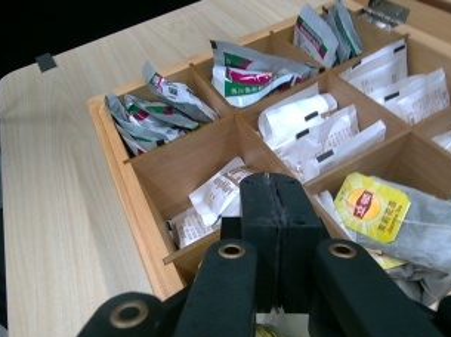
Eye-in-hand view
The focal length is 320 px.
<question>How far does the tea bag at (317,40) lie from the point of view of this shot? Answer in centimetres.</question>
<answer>Approx. 22.9 centimetres</answer>
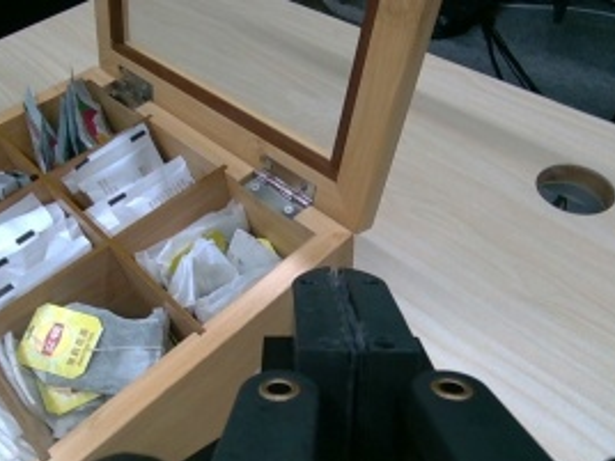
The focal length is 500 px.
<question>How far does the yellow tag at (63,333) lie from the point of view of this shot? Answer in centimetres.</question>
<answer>Approx. 21.6 centimetres</answer>
